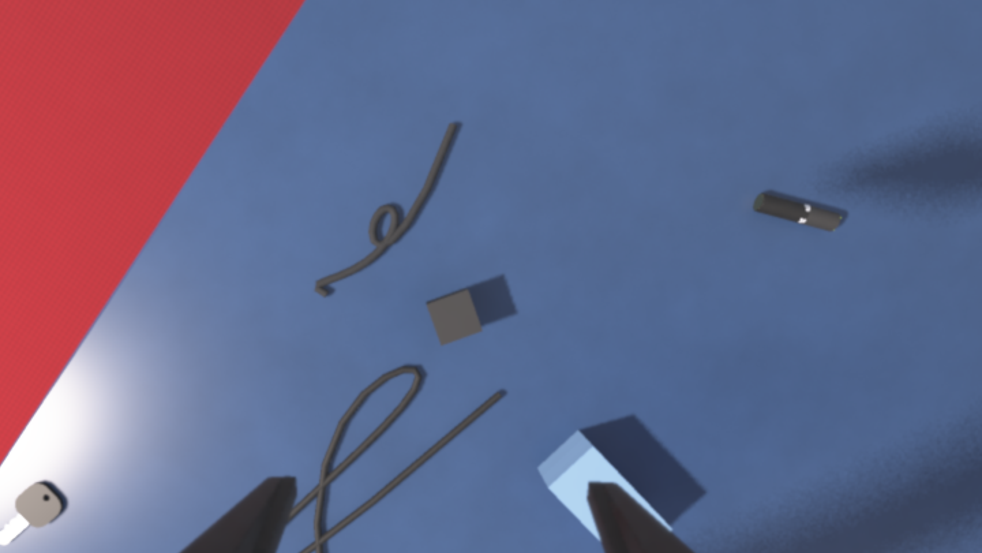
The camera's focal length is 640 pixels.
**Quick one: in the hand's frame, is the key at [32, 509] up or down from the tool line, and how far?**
0.155 m down

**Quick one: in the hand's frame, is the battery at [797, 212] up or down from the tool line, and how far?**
0.007 m up

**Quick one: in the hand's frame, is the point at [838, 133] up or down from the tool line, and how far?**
0.046 m up

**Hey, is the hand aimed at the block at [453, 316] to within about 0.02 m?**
no

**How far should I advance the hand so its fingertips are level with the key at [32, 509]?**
0.197 m

